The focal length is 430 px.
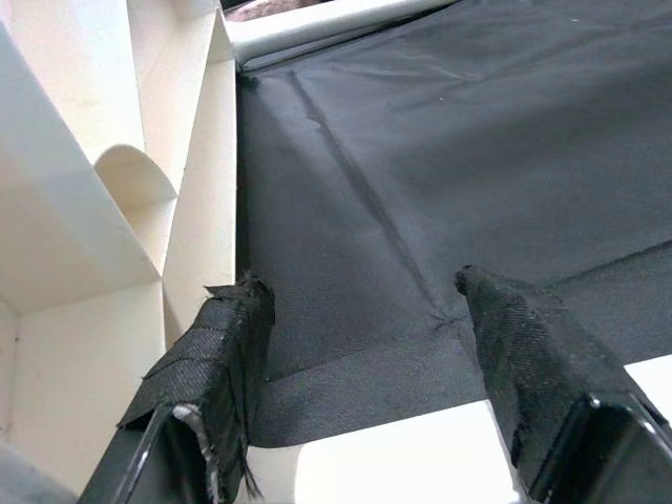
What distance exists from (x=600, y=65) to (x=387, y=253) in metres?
0.232

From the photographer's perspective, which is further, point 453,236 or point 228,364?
point 453,236

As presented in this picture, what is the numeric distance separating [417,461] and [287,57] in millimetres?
474

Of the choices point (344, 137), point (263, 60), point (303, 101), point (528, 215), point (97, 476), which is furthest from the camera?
point (263, 60)

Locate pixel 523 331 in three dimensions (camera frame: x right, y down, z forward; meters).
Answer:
(0.033, 0.014, 0.076)

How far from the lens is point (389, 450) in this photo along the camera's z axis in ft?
0.384

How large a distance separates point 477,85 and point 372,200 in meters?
0.150

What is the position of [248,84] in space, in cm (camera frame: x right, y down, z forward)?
(-9.6, -17.7, 45.1)

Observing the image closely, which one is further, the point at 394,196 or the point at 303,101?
the point at 303,101

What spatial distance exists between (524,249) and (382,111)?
185 mm

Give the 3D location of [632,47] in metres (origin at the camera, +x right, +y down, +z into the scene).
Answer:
(0.214, -0.149, 0.311)

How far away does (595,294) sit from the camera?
16.0cm

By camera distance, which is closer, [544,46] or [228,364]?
[228,364]

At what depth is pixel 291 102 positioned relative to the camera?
39.4cm

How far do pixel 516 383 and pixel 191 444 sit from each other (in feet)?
0.184

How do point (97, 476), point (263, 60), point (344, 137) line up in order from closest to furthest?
point (97, 476) < point (344, 137) < point (263, 60)

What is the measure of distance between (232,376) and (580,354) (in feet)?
0.183

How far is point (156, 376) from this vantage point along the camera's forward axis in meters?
0.067

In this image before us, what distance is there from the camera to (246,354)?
7.9 cm

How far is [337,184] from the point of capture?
0.894ft

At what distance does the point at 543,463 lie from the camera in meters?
0.068

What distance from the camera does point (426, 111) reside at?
31.5 centimetres

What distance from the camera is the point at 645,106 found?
253mm
